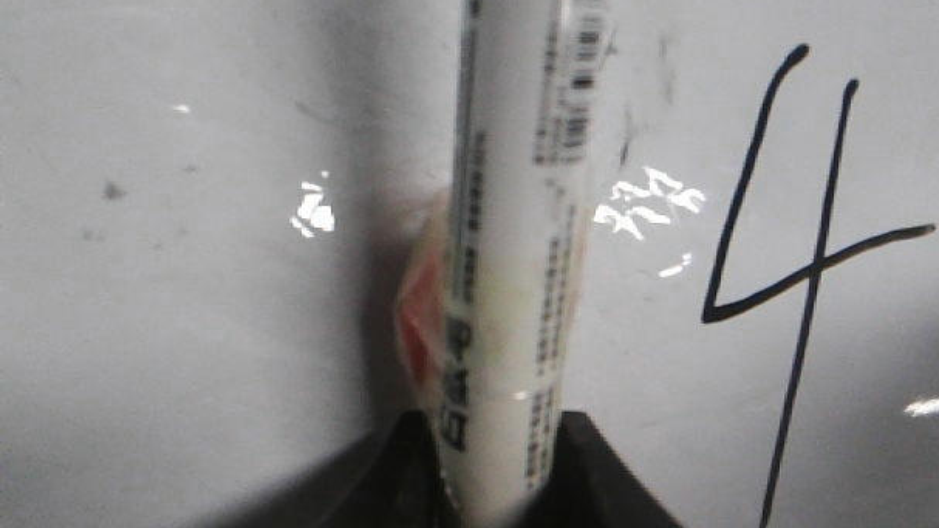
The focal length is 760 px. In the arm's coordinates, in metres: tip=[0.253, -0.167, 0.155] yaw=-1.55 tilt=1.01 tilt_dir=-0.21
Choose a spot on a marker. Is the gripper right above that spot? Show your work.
Marker: pixel (537, 25)
Where the gripper would land: (493, 466)
Gap right in the picture ≈ -0.022 m (as if seen from straight overhead; perspective puts the point's pixel right of the landing spot)
Gap up in the picture ≈ 0.021 m
Picture right, in the arm's axes = (cos(yaw), sin(yaw)) = (cos(-1.55), sin(-1.55)) = (0.021, -1.000)
Picture up, in the arm's axes = (-sin(yaw), cos(yaw)) = (1.000, 0.021)
Move = gap right · picture right + gap up · picture up = -0.022 · (0.021, -1.000) + 0.021 · (1.000, 0.021) = (0.021, 0.022) m
New position = tip + move = (0.253, -0.167) + (0.021, 0.022) = (0.274, -0.145) m
Distance to move = √(0.021² + 0.022²) = 0.030 m
Lined up (within 0.02 m)? 0.030 ≥ 0.02, so no
